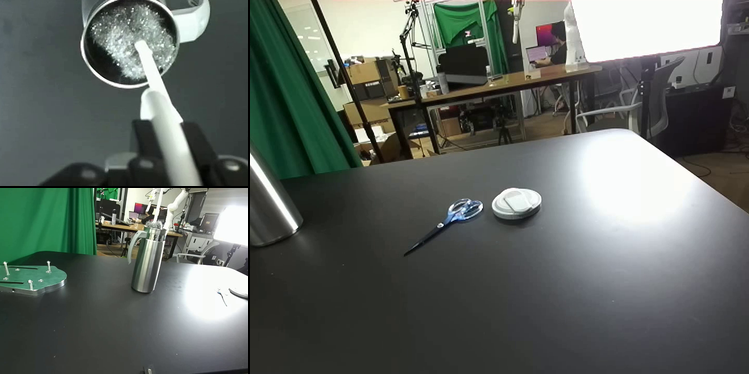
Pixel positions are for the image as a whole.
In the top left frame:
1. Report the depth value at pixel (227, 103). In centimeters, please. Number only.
65.8
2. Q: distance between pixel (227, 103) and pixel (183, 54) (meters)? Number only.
0.113
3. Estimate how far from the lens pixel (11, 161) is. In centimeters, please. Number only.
68.8
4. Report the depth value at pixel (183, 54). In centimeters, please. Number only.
61.6
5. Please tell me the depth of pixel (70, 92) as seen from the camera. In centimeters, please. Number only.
63.3
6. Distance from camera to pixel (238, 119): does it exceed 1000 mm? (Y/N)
N
